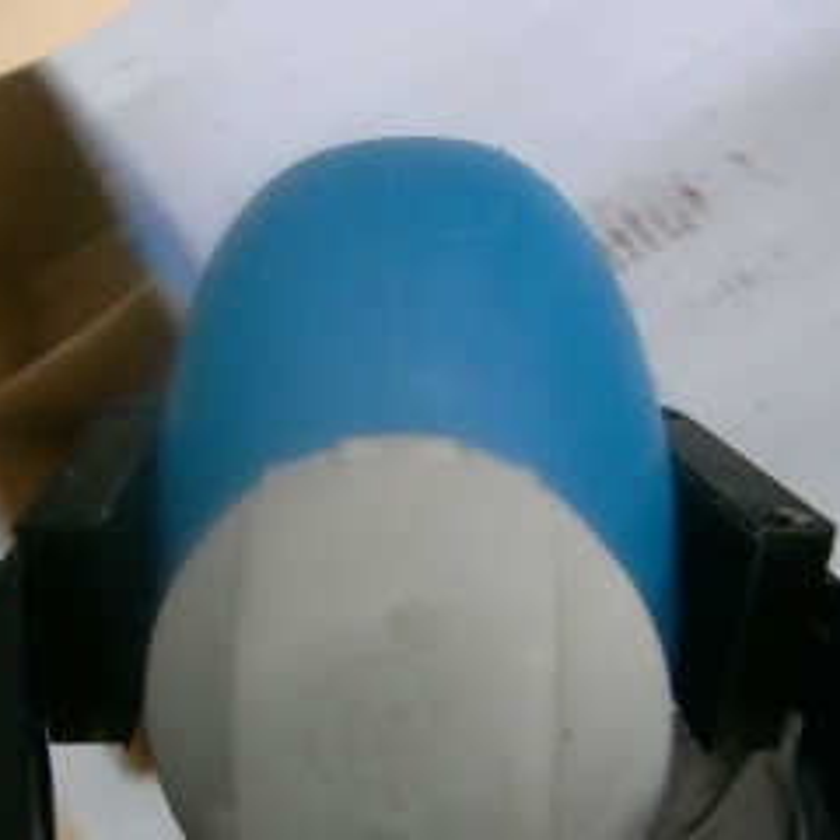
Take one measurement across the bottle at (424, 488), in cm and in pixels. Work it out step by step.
True size ~ 5.4 cm
Endpoints: (162, 488), (670, 488)
Size in pixels = 670 - 162 = 508 px
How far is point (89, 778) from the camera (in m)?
0.449
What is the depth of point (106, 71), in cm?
44.8
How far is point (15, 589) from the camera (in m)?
0.071
